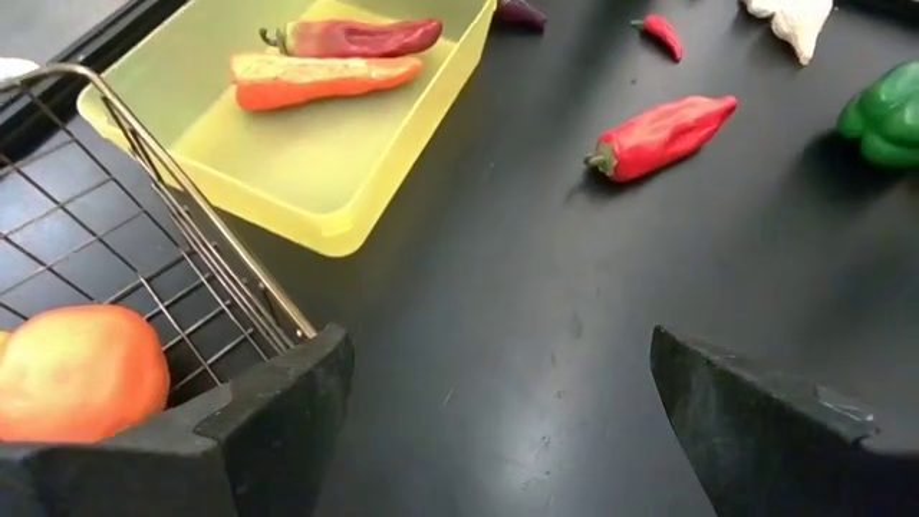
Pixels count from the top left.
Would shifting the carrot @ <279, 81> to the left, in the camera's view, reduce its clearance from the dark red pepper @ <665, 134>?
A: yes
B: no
B
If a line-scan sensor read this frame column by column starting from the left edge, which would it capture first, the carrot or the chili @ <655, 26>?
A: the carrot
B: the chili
A
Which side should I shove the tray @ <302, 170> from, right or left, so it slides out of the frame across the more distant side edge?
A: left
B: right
A
